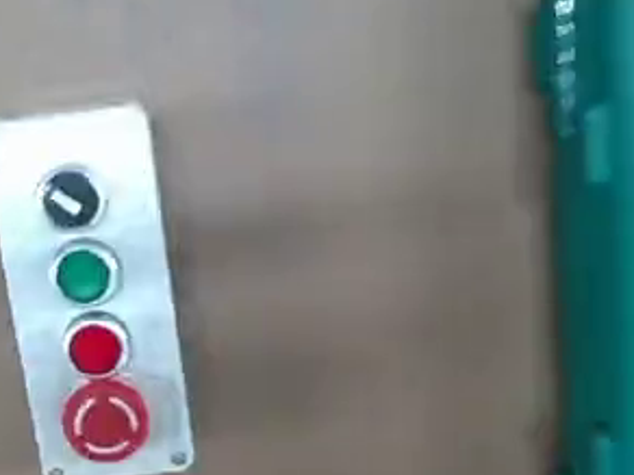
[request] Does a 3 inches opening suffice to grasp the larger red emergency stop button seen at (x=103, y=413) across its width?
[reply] yes
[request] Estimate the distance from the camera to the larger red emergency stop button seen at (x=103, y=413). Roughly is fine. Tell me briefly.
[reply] Estimated at 15 inches.
